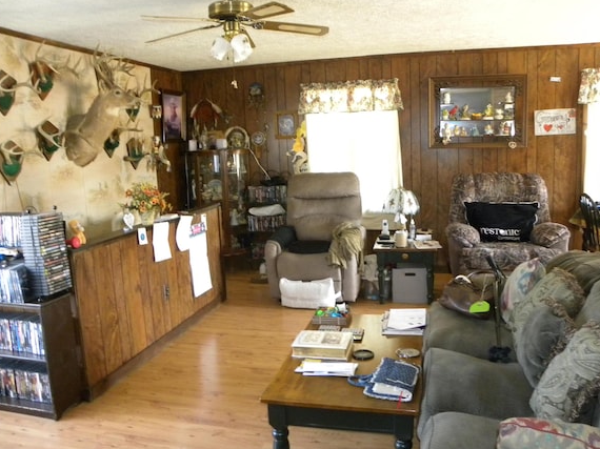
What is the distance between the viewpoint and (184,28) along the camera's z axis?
4001 millimetres

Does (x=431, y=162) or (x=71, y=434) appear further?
(x=431, y=162)

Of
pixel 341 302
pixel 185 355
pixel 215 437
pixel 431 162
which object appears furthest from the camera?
pixel 431 162

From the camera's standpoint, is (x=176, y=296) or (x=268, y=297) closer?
(x=176, y=296)

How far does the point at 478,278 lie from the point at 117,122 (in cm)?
316

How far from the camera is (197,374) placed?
330 centimetres

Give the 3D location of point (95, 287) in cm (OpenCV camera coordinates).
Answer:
(-120, 37, 306)

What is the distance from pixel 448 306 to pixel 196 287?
6.96 feet

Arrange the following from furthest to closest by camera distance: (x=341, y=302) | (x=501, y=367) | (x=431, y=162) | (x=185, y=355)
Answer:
1. (x=431, y=162)
2. (x=341, y=302)
3. (x=185, y=355)
4. (x=501, y=367)

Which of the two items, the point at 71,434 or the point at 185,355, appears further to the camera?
the point at 185,355

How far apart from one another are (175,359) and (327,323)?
124 cm

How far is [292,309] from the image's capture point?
4.48 meters

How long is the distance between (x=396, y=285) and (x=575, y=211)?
2.11 meters

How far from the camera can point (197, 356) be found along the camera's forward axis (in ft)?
11.7

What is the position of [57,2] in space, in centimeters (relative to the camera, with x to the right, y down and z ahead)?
(-146, -134, 314)

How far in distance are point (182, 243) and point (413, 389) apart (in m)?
2.40

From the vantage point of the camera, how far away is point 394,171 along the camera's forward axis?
5.48m

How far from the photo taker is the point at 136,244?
3.45 m

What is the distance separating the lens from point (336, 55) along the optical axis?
5.25 metres

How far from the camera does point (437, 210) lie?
548 centimetres

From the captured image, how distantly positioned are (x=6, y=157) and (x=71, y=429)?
2.02 meters

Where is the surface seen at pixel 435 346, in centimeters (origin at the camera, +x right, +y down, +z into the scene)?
(65, 58, 249)

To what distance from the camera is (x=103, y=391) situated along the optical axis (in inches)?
122
